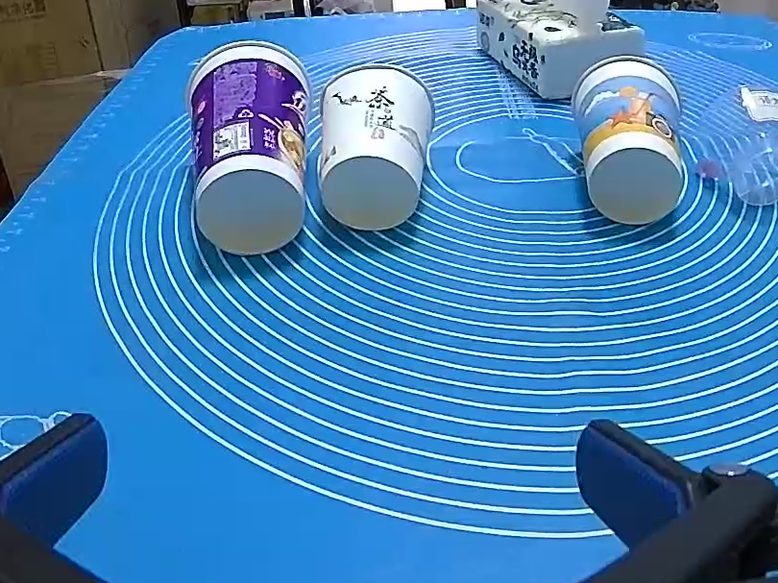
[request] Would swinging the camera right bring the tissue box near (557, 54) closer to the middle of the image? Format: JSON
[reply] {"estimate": "yes"}
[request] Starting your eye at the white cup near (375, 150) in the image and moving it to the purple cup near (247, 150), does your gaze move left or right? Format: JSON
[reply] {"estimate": "left"}
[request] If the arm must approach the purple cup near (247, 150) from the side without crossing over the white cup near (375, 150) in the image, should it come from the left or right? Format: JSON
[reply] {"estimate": "left"}
